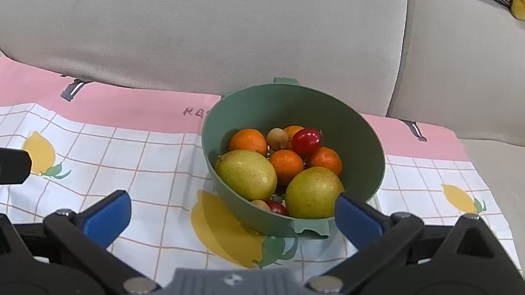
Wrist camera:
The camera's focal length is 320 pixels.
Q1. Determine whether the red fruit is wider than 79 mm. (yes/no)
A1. No

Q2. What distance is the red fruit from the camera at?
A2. The distance from the camera to the red fruit is 362 mm.

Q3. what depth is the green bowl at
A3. The camera is separated from the green bowl by 371 mm.

